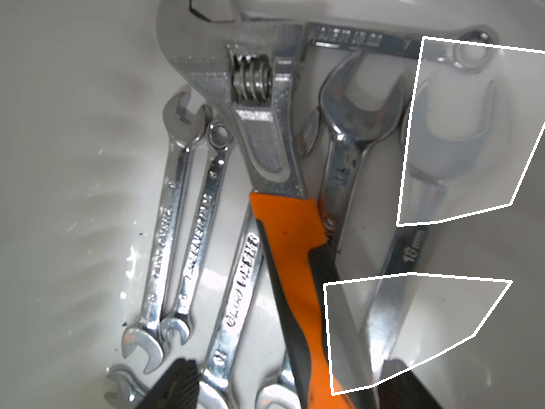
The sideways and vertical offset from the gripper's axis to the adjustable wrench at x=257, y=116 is 8 millimetres left and 61 millimetres up.
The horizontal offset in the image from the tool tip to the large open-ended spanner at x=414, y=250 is 51 millimetres right.
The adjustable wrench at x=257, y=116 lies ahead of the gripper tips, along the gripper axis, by 45 millimetres.
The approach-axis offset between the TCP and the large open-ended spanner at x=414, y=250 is 39 millimetres.
